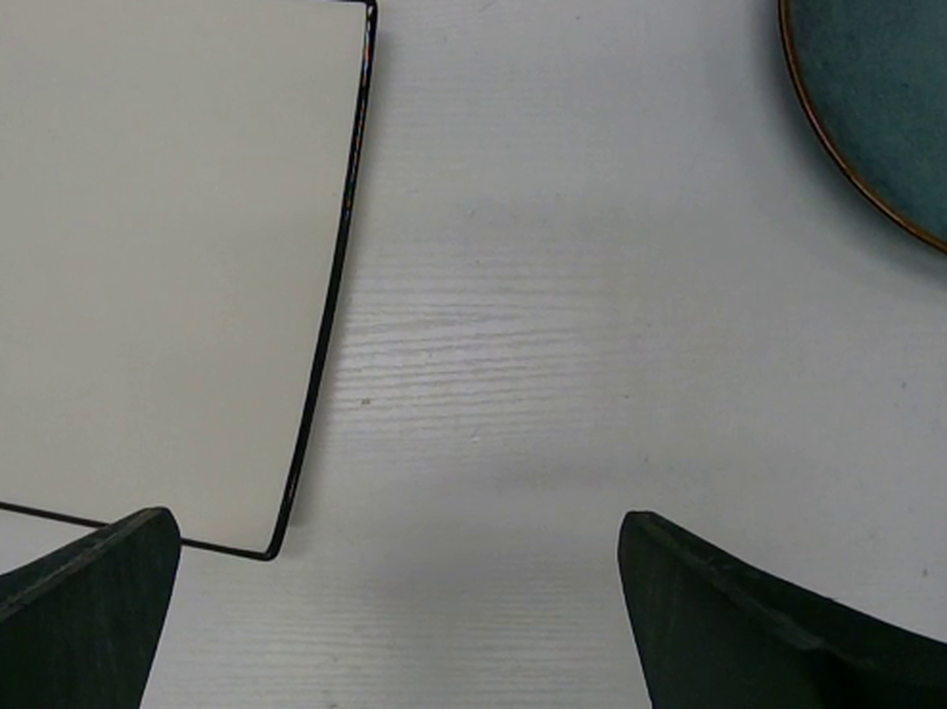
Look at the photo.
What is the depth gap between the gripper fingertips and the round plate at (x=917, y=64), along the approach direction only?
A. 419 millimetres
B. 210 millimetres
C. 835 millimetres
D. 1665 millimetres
B
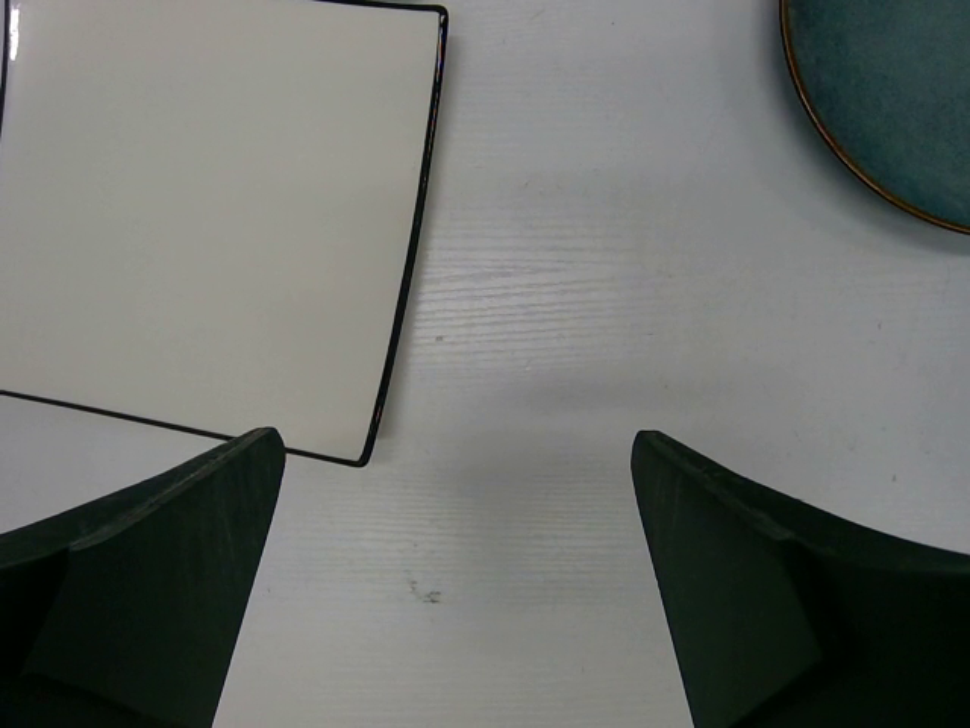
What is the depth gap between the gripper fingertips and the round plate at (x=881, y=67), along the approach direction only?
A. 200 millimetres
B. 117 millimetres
A
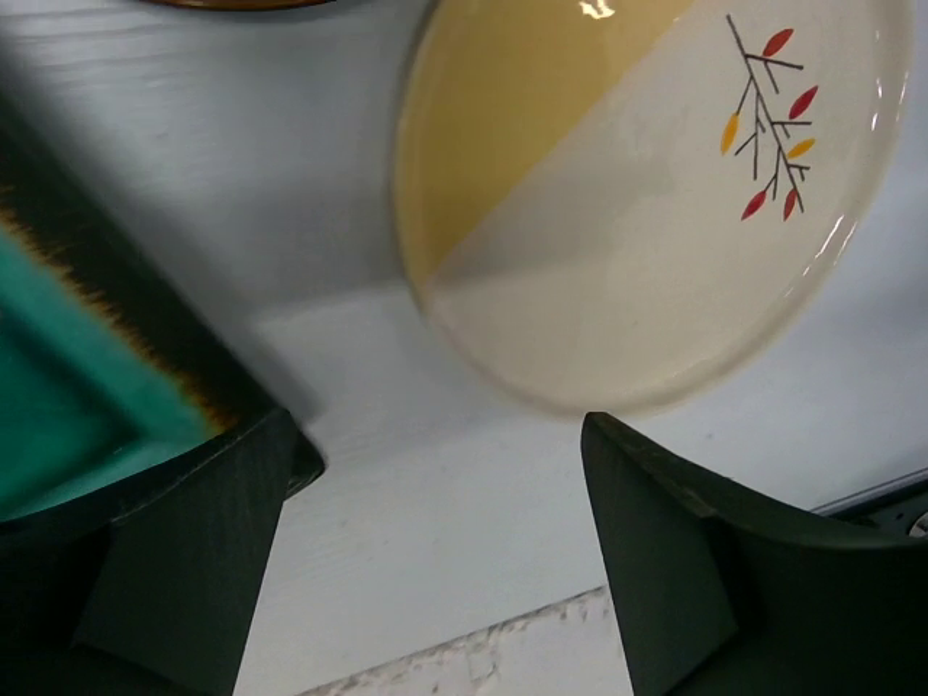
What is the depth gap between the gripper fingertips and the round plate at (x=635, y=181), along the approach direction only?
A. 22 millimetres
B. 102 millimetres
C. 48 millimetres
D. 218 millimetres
B
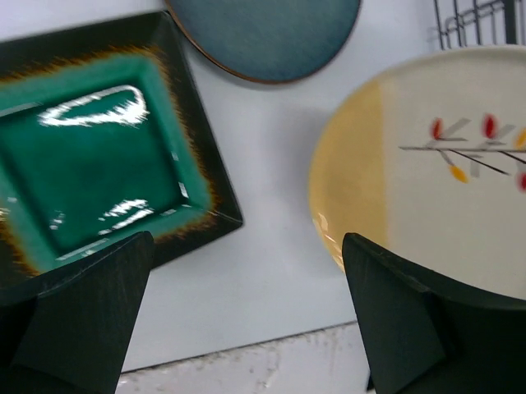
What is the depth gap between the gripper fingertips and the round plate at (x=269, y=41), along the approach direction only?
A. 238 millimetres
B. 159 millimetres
A
